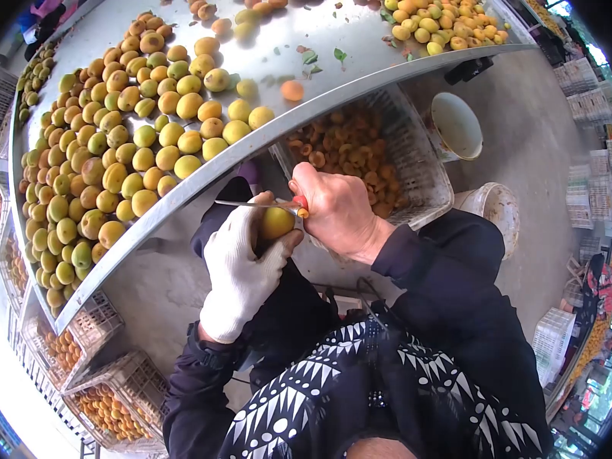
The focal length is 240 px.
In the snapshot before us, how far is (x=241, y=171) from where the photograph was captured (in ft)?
2.290

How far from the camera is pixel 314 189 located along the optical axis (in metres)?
0.226

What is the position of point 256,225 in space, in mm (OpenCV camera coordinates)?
(-46, -4, 219)

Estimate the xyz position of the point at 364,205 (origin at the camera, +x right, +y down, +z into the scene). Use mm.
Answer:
(64, -27, 254)

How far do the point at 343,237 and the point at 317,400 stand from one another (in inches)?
6.67

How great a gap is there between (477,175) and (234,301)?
96.9 centimetres

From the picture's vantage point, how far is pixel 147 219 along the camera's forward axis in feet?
0.872

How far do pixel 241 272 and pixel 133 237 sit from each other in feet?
0.635

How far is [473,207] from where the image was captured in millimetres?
583

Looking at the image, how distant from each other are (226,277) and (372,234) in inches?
6.20

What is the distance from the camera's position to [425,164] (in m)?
0.552

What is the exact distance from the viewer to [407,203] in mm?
715

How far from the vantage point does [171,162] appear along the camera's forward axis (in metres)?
0.290

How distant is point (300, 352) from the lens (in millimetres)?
394

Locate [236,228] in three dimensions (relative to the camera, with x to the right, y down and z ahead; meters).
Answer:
(-0.063, -0.002, 0.208)

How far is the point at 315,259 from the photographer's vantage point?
74.9cm

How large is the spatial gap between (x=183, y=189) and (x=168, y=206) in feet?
0.098

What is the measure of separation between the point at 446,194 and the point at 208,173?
54.1 cm
